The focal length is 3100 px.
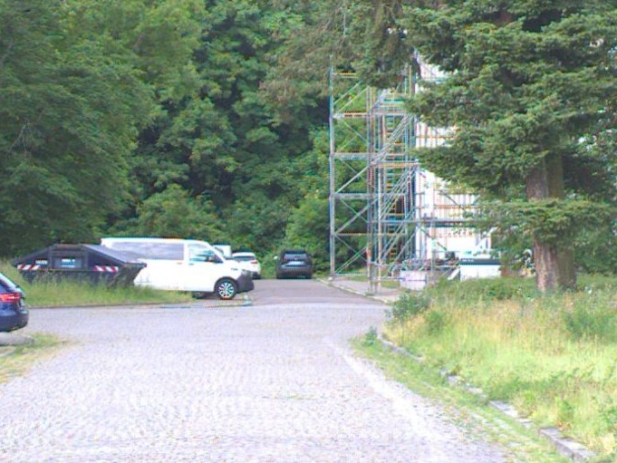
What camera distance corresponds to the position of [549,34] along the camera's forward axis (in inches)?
2328

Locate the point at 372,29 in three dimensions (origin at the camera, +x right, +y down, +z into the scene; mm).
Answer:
(1312, -4109, 63634)

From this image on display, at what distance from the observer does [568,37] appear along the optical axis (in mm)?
59352

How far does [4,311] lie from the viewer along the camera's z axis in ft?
158

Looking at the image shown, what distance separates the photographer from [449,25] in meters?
59.7

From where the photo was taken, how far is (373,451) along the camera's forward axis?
78.6ft

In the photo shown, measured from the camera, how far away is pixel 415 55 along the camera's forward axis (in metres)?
62.0

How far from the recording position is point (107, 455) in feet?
77.8

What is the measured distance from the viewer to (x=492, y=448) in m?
24.8

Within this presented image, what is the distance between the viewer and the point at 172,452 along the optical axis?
2359 cm

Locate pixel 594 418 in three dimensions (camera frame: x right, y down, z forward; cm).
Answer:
(233, 151, 2518)

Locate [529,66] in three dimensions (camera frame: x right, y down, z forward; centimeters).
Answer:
(426, -315, 5984)
